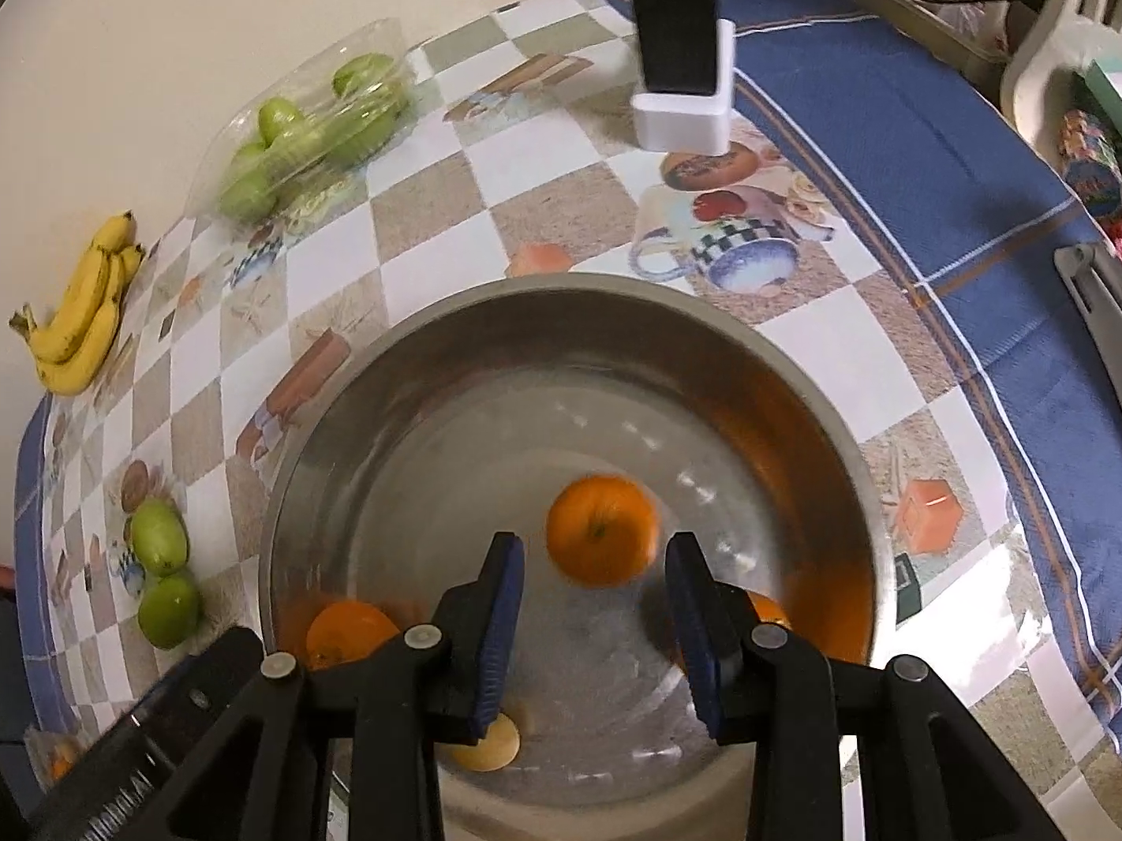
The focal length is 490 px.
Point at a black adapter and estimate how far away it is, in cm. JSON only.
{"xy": [691, 42], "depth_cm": 16.5}
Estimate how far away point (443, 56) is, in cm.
30.1
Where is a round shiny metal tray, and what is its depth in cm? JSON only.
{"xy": [515, 387], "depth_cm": 19.7}
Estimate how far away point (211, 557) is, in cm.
21.0
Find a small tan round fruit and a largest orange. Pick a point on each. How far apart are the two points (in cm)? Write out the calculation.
Small tan round fruit: at (498, 747), depth ≈ 14.3 cm
Largest orange: at (603, 522), depth ≈ 14.8 cm
Gap across the image ≈ 9.3 cm
Depth gap = 14.8 - 14.3 = 0.5 cm
Total distance = √(gap across the image² + depth gap²) = √(9.3² + 0.5²) = 9.3 cm
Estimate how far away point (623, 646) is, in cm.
16.4
